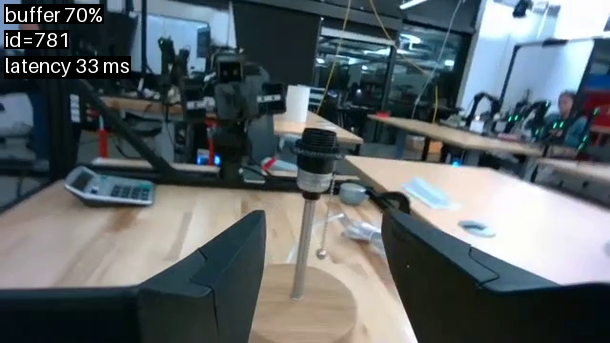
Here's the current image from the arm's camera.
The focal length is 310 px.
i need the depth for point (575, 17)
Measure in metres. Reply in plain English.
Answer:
About 4.009 metres.
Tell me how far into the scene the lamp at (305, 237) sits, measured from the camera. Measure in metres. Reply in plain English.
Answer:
Approximately 0.331 metres.
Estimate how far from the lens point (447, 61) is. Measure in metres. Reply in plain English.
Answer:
Estimated at 4.666 metres.
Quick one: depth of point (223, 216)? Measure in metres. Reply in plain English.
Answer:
Looks like 0.588 metres.
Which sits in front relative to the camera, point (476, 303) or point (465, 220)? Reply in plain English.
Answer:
I'd say point (476, 303).
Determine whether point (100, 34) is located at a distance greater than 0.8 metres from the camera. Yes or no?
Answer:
Yes
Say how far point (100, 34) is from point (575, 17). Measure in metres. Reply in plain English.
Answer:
That's roughly 5.380 metres.
